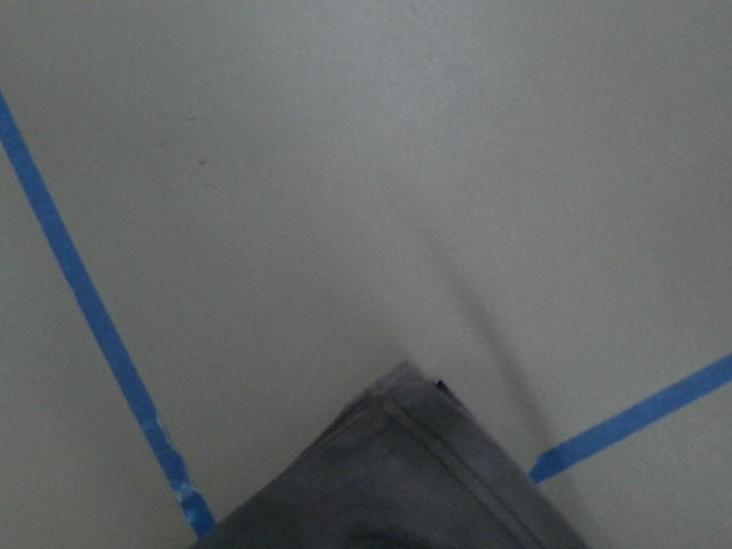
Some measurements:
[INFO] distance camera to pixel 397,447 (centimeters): 22.2
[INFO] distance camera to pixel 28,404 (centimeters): 23.6
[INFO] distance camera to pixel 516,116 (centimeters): 23.2
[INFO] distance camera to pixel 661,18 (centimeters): 23.2
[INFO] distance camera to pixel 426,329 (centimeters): 22.7
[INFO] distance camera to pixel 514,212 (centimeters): 22.9
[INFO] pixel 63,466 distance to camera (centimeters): 23.3
